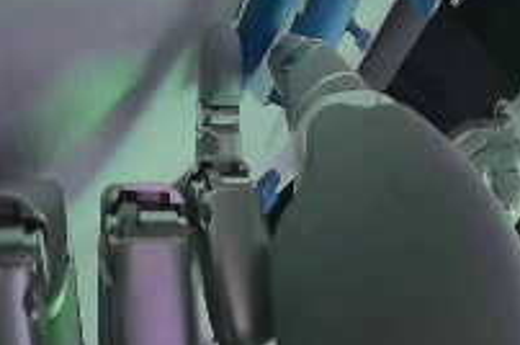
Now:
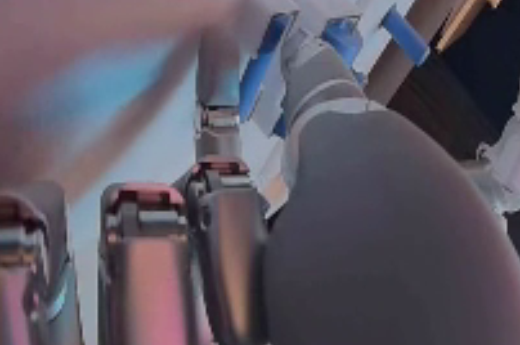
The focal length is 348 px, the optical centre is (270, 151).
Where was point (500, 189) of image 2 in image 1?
out of view
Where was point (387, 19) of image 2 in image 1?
out of view
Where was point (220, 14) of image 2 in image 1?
out of view
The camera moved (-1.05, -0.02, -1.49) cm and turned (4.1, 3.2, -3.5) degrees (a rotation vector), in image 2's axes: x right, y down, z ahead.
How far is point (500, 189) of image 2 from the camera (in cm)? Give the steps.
Match in image 1: out of view, so can't triangulate
Estimated depth ≈ 33.5 cm
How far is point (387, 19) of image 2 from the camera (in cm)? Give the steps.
Match in image 1: out of view, so can't triangulate
Estimated depth ≈ 25.1 cm
